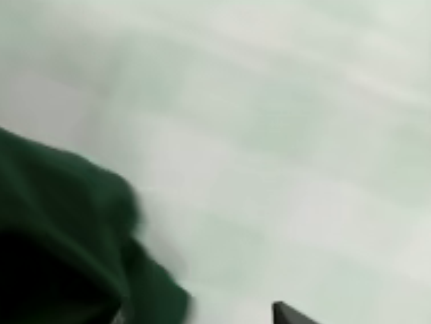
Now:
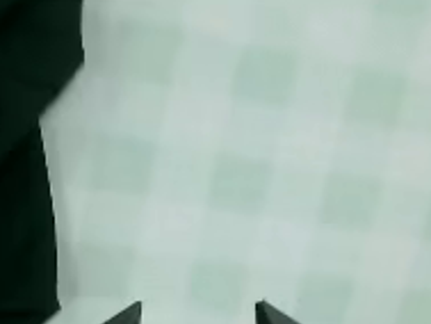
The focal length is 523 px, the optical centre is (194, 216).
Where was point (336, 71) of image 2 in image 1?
out of view
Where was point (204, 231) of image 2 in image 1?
[342, 211]
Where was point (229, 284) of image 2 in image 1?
[360, 281]
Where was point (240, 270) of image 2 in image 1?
[377, 267]
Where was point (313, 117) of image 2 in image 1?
out of view
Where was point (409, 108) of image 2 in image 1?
out of view
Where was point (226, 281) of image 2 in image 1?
[358, 278]
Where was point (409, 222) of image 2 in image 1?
out of view
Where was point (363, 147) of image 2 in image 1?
out of view
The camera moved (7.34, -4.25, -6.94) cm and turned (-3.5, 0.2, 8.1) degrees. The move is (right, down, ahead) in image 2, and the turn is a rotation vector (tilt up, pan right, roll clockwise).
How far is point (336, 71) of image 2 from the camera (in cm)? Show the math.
Same point in image 1: out of view, so can't triangulate
Estimated depth ≈ 35.9 cm
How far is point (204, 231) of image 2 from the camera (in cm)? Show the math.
Same point in image 1: (342, 211)
Lens distortion: small
Corrected for the turn = (342, 211) rotated by (3.5, -0.2, -8.1) degrees = (336, 158)
Disparity in x = 336 - 204 = 132 px
Pixels from centre = 336 - 194 = 142 px
Depth = (focal length · move right - pixels from centre · move ahead) / disparity = (523 · 7.34 - 142 · (-6.94)) / 132 = (3838.82 - (-985.48)) / 132 = 4824.3 / 132 = 36.5 cm
